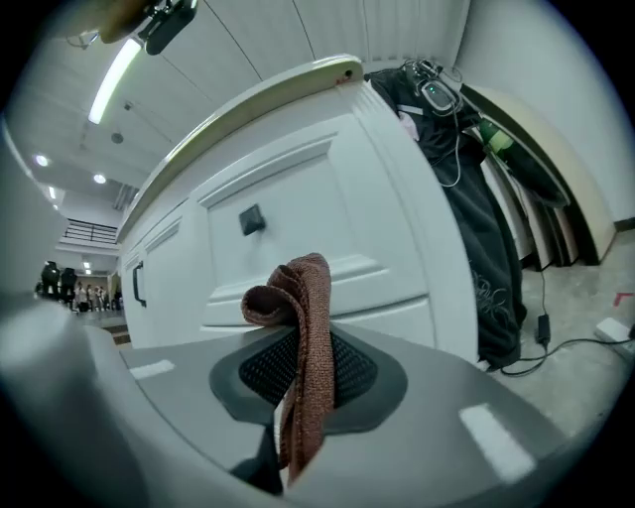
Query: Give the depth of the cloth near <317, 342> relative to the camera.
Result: around 3.2 in
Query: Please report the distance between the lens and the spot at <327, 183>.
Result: around 6.0 in
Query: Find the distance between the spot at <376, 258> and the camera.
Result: around 5.2 in
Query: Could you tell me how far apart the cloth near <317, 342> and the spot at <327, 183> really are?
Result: around 5.8 in
